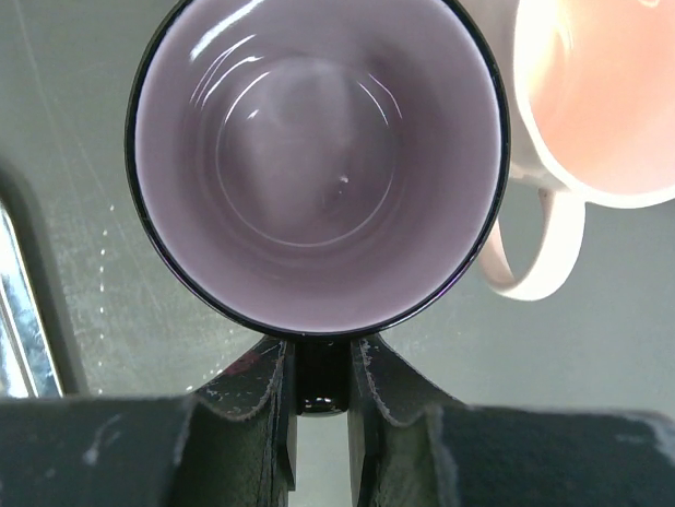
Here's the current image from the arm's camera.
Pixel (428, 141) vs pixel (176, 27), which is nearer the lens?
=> pixel (176, 27)
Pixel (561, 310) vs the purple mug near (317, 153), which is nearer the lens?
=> purple mug near (317, 153)
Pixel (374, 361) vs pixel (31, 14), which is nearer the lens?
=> pixel (374, 361)
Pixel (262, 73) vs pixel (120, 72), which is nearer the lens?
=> pixel (262, 73)
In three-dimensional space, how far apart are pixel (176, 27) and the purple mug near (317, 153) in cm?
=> 5.9
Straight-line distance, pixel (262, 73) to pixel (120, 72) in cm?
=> 7.7
